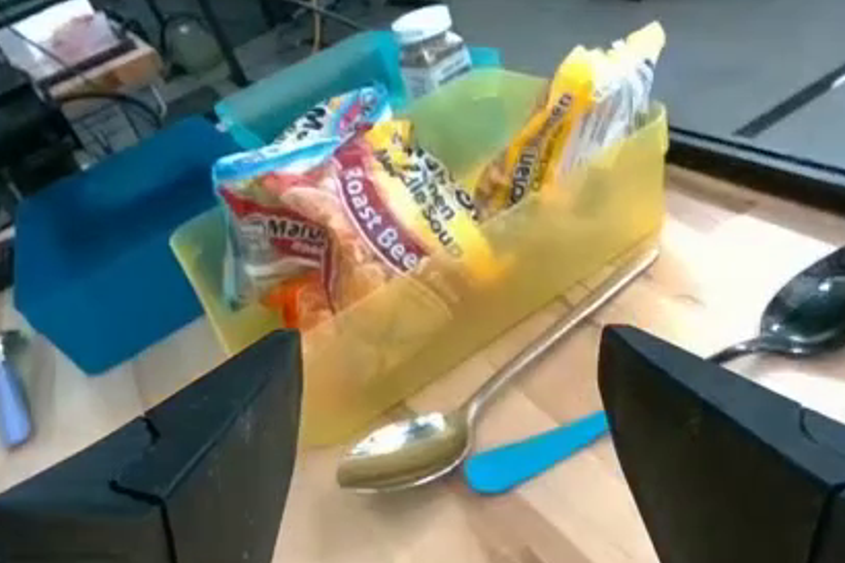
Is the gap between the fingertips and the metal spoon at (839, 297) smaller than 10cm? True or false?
False
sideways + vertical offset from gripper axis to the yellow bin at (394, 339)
Left: 1.5cm / down: 9.2cm
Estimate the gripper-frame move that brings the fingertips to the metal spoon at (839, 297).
Right: 16.6cm / down: 5.7cm / forward: 14.9cm
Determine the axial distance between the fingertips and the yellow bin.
18.0cm
